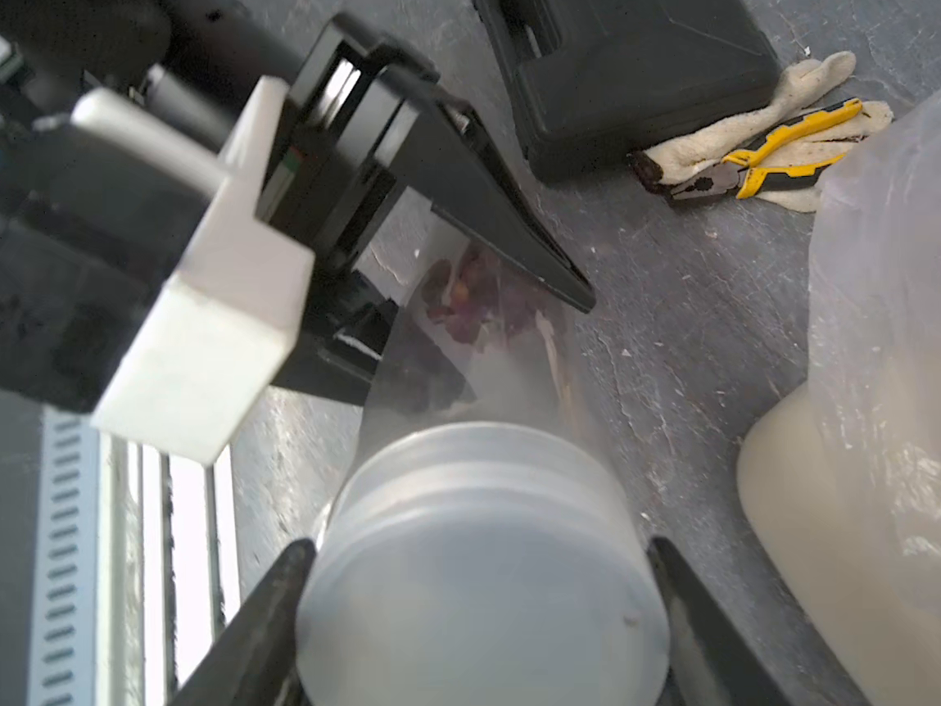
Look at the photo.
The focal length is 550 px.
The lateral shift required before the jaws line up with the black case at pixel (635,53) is 0.108 m to the right.
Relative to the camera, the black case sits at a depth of 0.404 m.
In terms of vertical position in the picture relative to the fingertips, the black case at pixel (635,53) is further up.
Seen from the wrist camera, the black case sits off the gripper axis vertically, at 0.042 m up.
